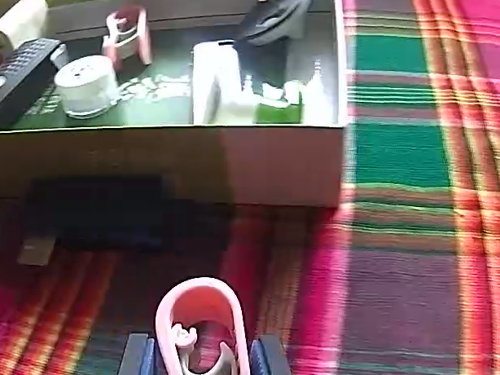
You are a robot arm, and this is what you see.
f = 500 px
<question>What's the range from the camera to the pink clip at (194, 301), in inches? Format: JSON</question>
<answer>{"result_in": 4.9}</answer>
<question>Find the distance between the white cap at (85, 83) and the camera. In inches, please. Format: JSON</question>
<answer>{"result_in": 8.4}</answer>
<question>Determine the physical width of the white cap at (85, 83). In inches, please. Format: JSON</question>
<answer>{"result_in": 1.1}</answer>
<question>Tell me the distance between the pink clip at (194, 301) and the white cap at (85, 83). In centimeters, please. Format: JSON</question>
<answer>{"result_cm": 13.0}</answer>
